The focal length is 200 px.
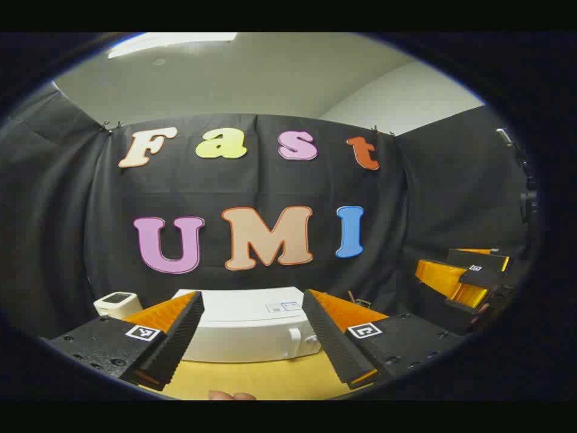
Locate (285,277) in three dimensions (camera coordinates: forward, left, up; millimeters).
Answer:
(629, 4, -237)

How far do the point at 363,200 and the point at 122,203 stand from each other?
92.4cm

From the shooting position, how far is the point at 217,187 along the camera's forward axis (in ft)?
1.968

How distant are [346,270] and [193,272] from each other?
55.4 cm

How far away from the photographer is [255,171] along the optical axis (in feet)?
2.077

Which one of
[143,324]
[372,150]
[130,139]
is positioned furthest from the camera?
[372,150]

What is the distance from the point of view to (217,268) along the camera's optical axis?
57.7 centimetres

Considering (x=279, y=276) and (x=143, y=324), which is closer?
(x=143, y=324)

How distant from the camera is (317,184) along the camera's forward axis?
68.1cm

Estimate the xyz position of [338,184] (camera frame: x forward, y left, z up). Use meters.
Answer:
(0.701, -0.190, 0.136)

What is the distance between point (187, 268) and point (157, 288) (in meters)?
0.160

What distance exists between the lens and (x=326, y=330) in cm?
8.2

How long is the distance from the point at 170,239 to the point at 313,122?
0.751 metres

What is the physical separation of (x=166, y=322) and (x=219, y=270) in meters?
0.557

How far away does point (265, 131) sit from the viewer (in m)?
0.658

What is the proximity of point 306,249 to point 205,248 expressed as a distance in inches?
13.46

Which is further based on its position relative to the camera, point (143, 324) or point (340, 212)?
point (340, 212)

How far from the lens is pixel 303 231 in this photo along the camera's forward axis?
0.651 metres

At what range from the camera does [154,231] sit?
531 mm

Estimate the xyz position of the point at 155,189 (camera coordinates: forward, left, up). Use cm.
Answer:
(54.5, 45.5, 11.2)

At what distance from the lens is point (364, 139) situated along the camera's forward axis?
76.1cm

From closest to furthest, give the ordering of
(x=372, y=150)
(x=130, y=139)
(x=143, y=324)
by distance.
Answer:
(x=143, y=324), (x=130, y=139), (x=372, y=150)
